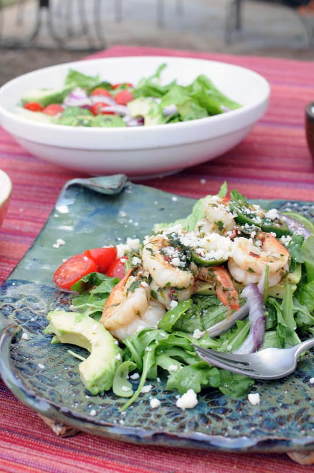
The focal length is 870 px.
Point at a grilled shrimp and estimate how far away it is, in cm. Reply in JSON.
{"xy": [131, 307], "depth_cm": 58.4}
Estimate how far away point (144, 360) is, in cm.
55.9
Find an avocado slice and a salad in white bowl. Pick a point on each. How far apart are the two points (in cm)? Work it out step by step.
Avocado slice: pixel (90, 341), depth ~ 57.2 cm
Salad in white bowl: pixel (125, 101), depth ~ 94.1 cm
Difference across the image ~ 21.5 cm
Depth difference = 94.1 - 57.2 = 36.9 cm
Total distance = sqrt(difference across the image**2 + depth difference**2) = sqrt(21.5**2 + 36.9**2) = 42.7 cm
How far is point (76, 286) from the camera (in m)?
0.64
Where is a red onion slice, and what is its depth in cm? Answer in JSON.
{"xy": [254, 320], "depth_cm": 57.9}
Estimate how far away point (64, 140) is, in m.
0.80
